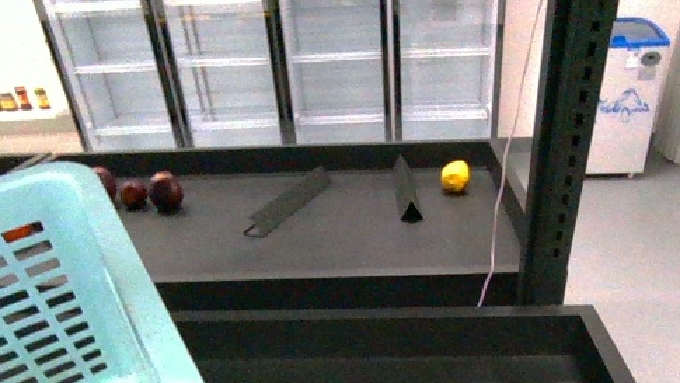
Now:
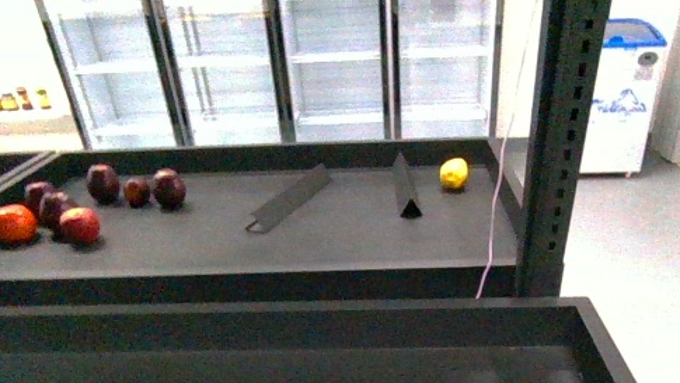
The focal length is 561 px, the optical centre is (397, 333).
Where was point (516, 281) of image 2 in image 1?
[519, 288]
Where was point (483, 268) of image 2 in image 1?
[485, 275]
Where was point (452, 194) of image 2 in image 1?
[453, 197]
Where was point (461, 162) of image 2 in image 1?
[463, 164]
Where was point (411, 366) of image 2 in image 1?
[411, 376]
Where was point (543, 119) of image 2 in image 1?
[547, 124]
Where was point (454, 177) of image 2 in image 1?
[456, 180]
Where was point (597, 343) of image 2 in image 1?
[602, 353]
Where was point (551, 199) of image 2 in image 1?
[556, 206]
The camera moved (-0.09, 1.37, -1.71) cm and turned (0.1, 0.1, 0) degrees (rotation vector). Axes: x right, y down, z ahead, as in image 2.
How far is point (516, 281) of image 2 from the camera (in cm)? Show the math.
Match in image 1: (519, 288)
Lens distortion: small
Corrected for the turn = (519, 288) rotated by (-0.1, -0.1, 0) degrees = (518, 289)
Shift in y = 289 - 281 = 8 px, too small to triangulate
Depth by eye ≈ 84.5 cm
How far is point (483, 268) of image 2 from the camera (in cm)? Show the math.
Match in image 1: (485, 275)
Lens distortion: small
Corrected for the turn = (485, 275) rotated by (-0.1, -0.1, 0) degrees = (484, 276)
Shift in y = 276 - 268 = 8 px, too small to triangulate
Depth by eye ≈ 86.6 cm
